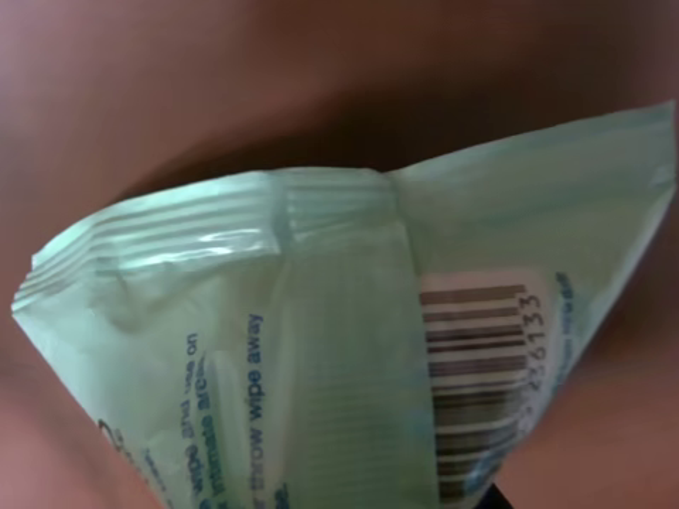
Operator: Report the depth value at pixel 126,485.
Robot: 12.3 cm.
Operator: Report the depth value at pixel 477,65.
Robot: 7.8 cm.
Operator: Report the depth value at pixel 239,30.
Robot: 6.7 cm.
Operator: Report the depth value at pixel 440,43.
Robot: 7.5 cm.
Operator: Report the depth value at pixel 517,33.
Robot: 7.7 cm.
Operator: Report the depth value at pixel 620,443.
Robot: 17.3 cm.
